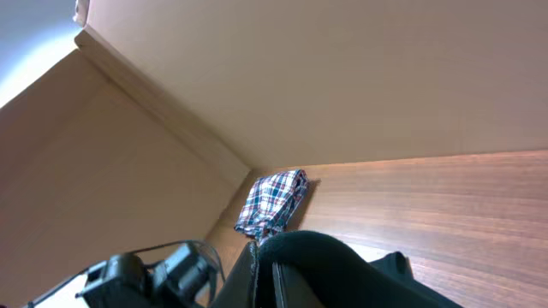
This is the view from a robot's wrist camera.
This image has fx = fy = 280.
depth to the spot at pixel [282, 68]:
61 cm
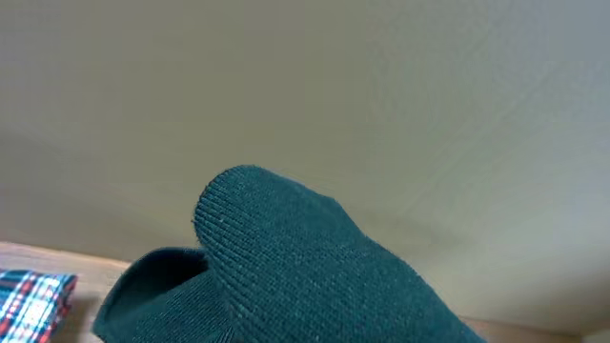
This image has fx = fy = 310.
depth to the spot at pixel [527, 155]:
39 cm
